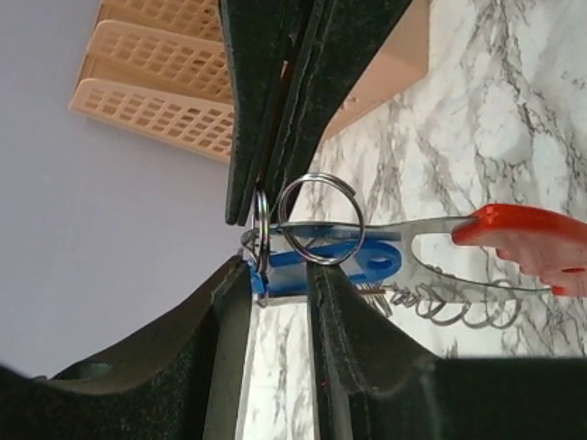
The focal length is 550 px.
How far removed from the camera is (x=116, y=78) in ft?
2.253

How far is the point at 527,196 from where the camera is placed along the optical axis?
15.09 inches

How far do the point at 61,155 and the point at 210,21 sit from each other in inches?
10.14

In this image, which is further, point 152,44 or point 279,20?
point 152,44

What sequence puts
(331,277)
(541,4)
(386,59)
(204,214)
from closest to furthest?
(331,277) → (541,4) → (386,59) → (204,214)

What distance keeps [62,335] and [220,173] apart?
0.282 meters

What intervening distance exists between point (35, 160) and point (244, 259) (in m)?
0.573

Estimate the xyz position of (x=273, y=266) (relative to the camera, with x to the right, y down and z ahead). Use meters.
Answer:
(-0.005, 0.012, 0.148)

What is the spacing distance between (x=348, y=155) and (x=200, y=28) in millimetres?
292

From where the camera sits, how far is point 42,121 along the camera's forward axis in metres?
0.647

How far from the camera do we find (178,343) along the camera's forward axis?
8.7 cm

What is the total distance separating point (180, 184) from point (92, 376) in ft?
2.173

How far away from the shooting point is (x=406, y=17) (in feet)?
1.720

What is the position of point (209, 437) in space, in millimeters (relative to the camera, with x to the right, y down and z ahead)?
(-13, 34, 88)

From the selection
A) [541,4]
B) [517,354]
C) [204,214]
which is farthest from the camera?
[204,214]

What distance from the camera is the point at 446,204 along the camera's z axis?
45.1cm

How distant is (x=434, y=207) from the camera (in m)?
0.463

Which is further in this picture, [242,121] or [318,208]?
[318,208]

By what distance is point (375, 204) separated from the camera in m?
0.539

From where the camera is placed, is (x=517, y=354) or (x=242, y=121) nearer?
(x=242, y=121)

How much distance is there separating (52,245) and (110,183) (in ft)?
0.328

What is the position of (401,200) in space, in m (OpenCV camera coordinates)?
(0.099, -0.018, 0.504)

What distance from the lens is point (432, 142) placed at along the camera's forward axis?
48.7cm
